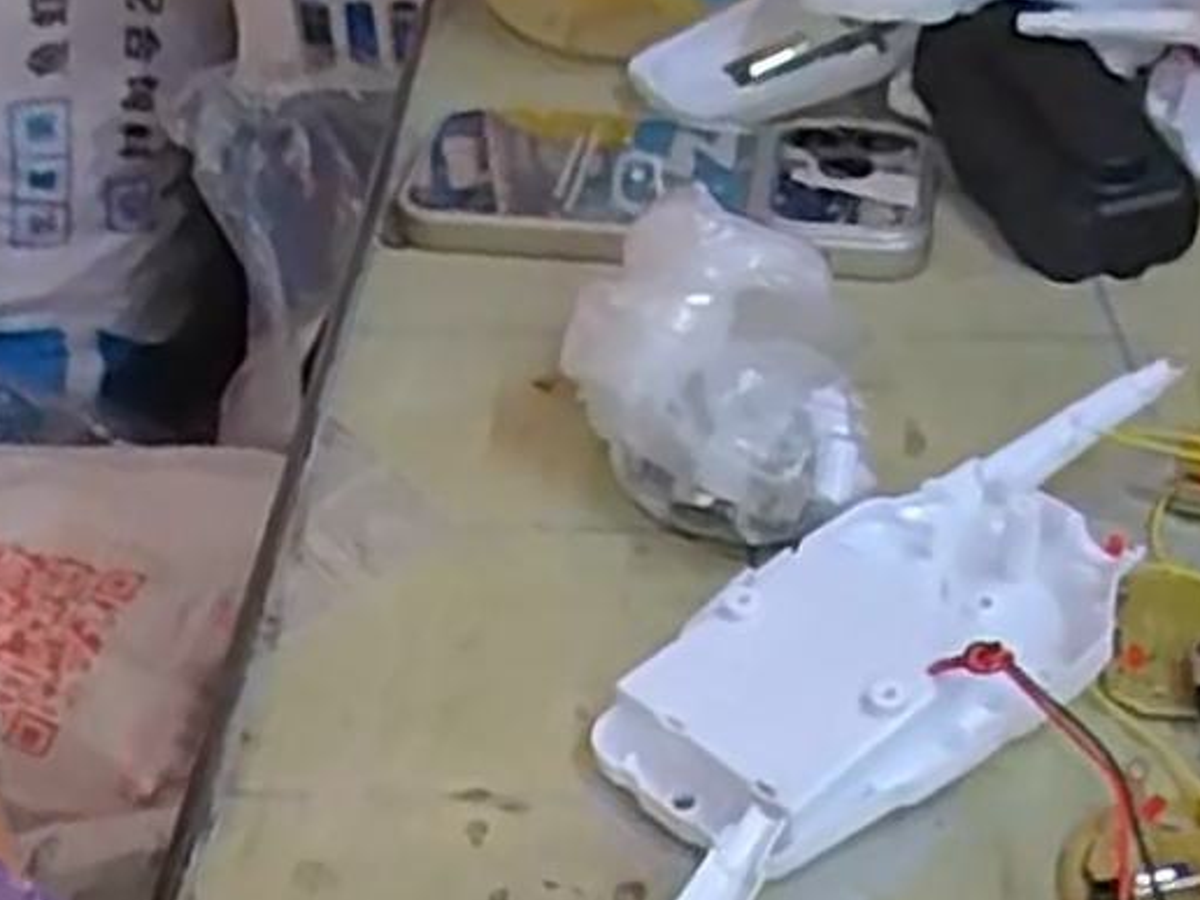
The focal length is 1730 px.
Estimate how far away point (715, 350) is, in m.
0.360
